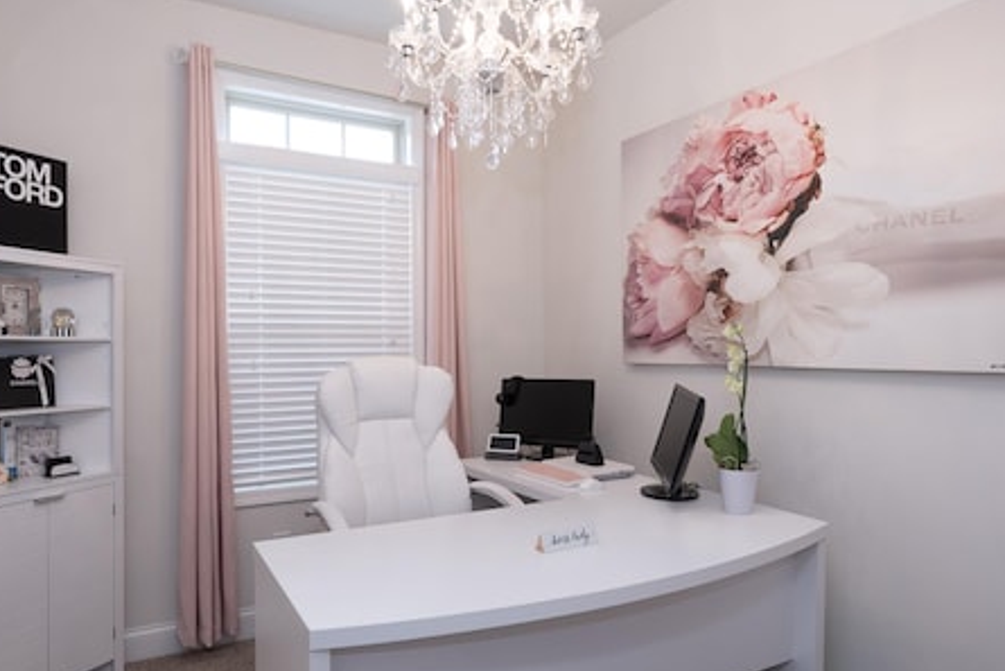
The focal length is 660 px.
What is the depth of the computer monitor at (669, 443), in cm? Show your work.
Endpoints: (696, 391), (666, 501)
Actual span ≈ 38.5 cm
Span in pixels = √((696 - 666)² + (501 - 391)²) = 114 px
Depth = focal length × actual span / span in pixels = 660 × 38.5 / 114 = 222.9 cm
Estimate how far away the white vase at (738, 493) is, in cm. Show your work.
Endpoints: (738, 469), (738, 514)
Actual span ≈ 14.5 cm
Span in pixels = 514 - 469 = 45 px
Depth = focal length × actual span / span in pixels = 660 × 14.5 / 45 = 212.7 cm
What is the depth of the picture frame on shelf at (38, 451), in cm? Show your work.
Endpoints: (39, 424), (39, 477)
Actual span ≈ 21.2 cm
Span in pixels = 477 - 424 = 53 px
Depth = focal length × actual span / span in pixels = 660 × 21.2 / 53 = 264.0 cm
